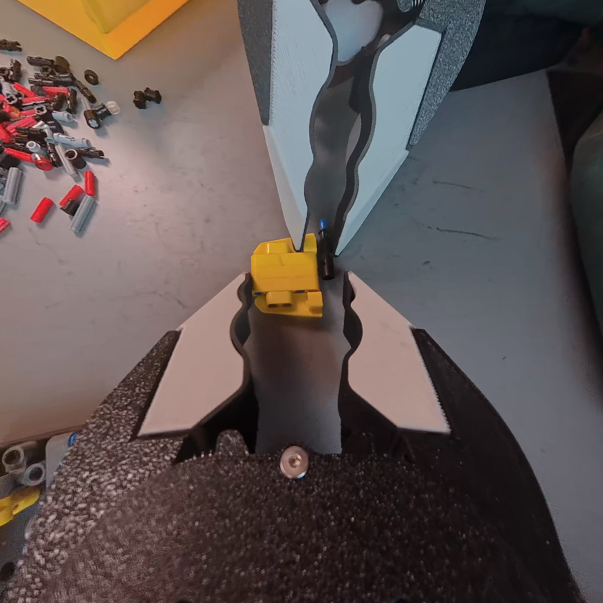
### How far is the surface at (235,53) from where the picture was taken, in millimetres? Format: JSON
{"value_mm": 193}

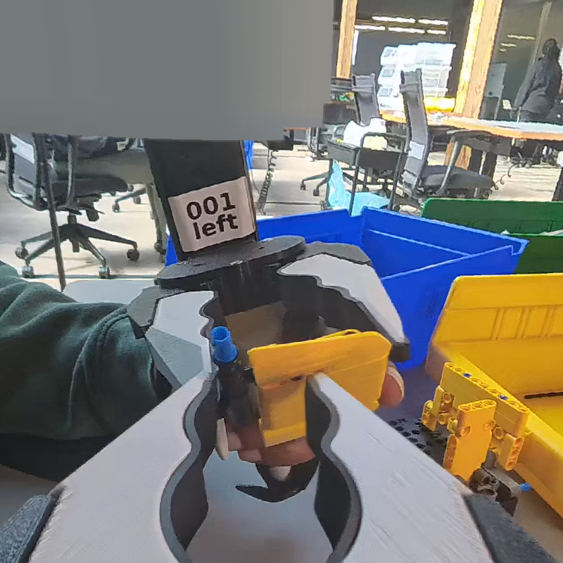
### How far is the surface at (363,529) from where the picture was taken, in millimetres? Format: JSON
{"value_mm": 80}

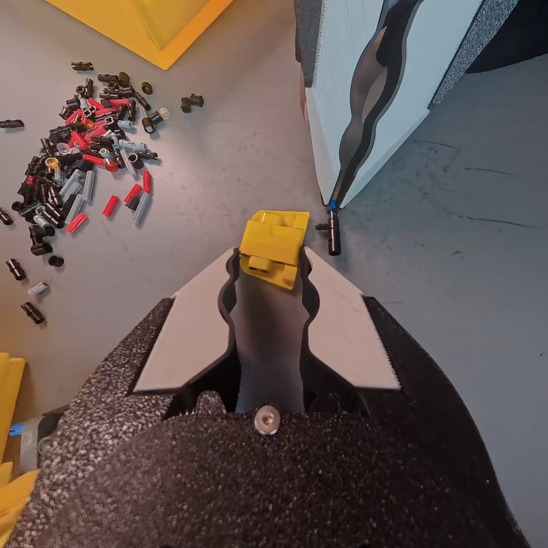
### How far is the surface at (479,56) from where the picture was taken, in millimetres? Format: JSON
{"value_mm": 168}

